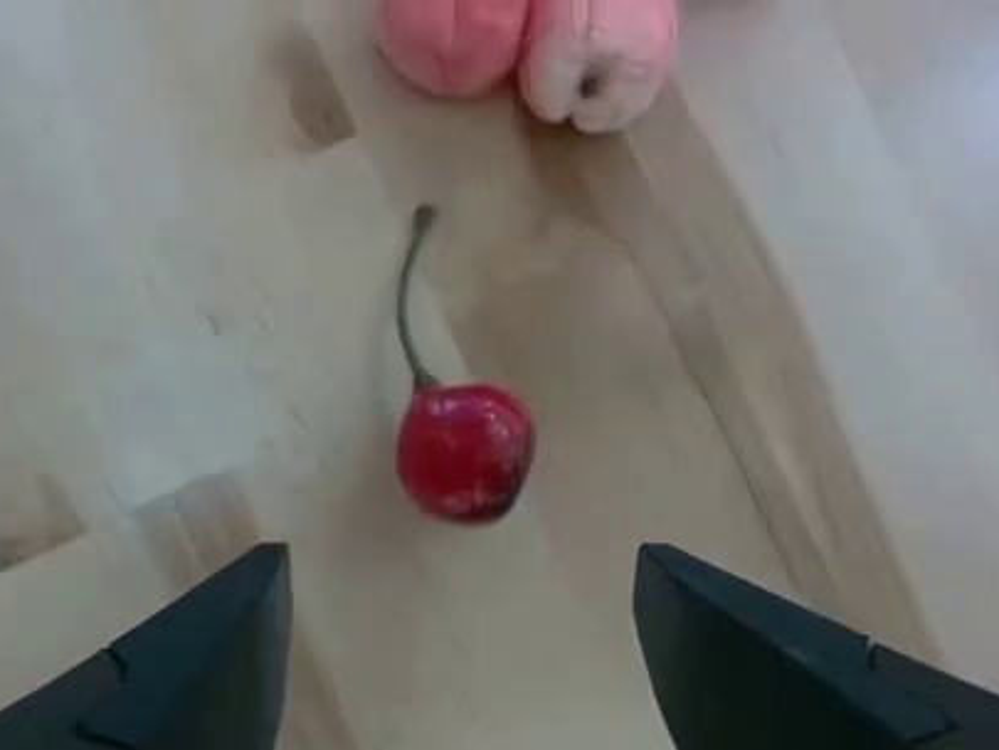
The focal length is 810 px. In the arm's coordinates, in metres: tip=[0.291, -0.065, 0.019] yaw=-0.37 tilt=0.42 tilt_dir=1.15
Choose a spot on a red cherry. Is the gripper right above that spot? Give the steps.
Red cherry: at (464, 450)
Spot straight below the gripper: (469, 561)
Gap right in the image ≈ -0.003 m
Gap up in the image ≈ 0.018 m
Image right, in the arm's axes = (cos(yaw), sin(yaw)) = (cos(-0.37), sin(-0.37)) = (0.932, -0.362)
Image up, in the arm's axes = (-sin(yaw), cos(yaw)) = (0.362, 0.932)
Move = gap right × image right + gap up × image up = -0.003 × (0.932, -0.362) + 0.018 × (0.362, 0.932) = (0.004, 0.018) m
Target = tip + move = (0.291, -0.065) + (0.004, 0.018) = (0.295, -0.047) m
Length of the move = √(0.004² + 0.018²) = 0.018 m
Lined up (within 0.02 m)? 0.018 < 0.02, so yes
